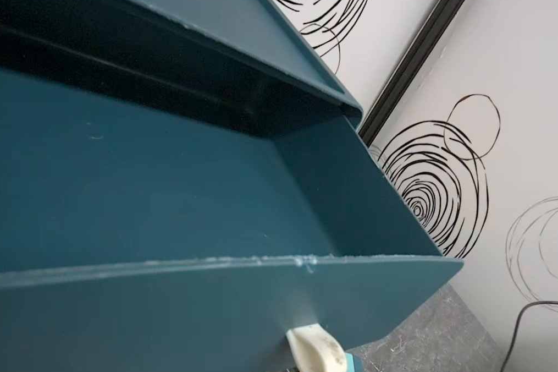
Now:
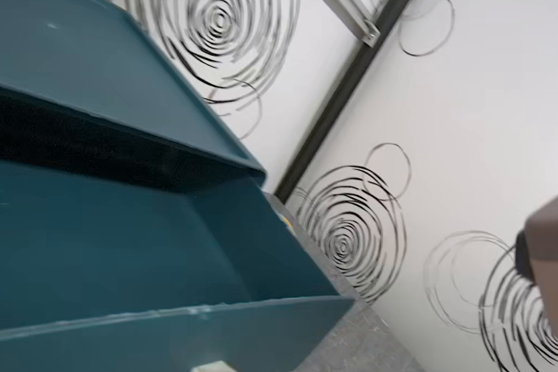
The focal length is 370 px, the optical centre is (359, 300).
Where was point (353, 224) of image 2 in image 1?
[429, 186]
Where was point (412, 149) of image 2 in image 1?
[504, 100]
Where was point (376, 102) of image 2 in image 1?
[466, 46]
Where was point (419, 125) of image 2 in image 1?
[515, 72]
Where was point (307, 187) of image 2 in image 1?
[382, 145]
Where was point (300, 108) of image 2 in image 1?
[381, 56]
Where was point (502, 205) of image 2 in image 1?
out of view
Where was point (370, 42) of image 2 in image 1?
out of view
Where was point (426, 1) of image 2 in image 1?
out of view
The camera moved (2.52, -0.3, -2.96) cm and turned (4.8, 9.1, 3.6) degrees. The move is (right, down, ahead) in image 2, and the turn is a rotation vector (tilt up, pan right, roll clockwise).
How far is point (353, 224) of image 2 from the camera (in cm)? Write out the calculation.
Same point in image 1: (429, 186)
Lens distortion: small, but non-square pixels can throw off triangulation
Estimated depth ≈ 87.7 cm
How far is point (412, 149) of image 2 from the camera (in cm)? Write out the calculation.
Same point in image 1: (504, 100)
Lens distortion: small, but non-square pixels can throw off triangulation
Estimated depth ≈ 79.4 cm
